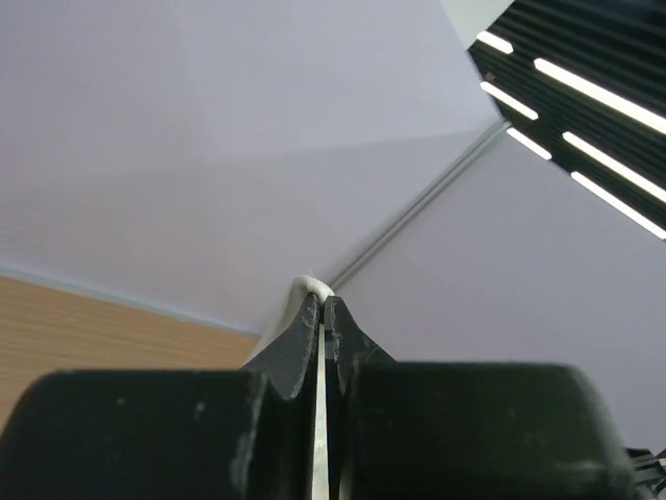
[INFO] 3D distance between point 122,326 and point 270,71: 60 cm.
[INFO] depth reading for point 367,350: 9 cm.
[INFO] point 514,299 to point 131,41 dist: 90 cm.
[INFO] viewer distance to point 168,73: 66 cm.
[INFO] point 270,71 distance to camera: 73 cm.
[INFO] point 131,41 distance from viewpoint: 61 cm.
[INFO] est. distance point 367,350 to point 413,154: 99 cm.
